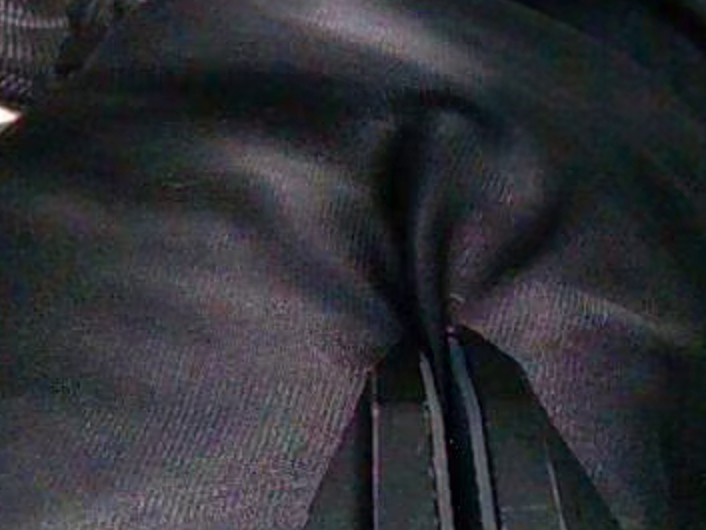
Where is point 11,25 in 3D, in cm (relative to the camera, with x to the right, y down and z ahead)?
(-32.2, -22.6, 75.0)

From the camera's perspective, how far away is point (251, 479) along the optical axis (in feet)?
0.33

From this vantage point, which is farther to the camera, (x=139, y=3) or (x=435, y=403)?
(x=139, y=3)

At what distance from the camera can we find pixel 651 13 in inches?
7.03

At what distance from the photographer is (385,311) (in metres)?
0.12

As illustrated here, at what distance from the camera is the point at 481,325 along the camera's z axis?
11.3cm

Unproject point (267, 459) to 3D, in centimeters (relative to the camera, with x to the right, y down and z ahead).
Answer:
(-1.1, 2.4, 10.2)

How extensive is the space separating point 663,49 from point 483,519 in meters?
0.14

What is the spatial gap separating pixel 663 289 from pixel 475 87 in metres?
0.04

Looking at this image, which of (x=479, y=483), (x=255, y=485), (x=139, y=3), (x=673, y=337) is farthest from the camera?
(x=139, y=3)

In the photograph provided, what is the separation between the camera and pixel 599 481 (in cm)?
10.6

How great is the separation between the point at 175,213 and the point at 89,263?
0.048ft

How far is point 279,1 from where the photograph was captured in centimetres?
14.0

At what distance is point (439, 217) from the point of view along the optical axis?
12.0 cm

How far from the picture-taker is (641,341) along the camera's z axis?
0.12 metres

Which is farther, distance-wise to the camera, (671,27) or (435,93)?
(671,27)

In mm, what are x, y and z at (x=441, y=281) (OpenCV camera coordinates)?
(13, 2, 117)

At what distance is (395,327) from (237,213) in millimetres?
29

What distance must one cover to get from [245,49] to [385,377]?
65 millimetres

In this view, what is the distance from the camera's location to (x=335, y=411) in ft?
0.35

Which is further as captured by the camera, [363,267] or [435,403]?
[363,267]

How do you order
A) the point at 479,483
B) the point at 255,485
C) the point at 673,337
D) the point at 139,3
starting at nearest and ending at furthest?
the point at 479,483, the point at 255,485, the point at 673,337, the point at 139,3
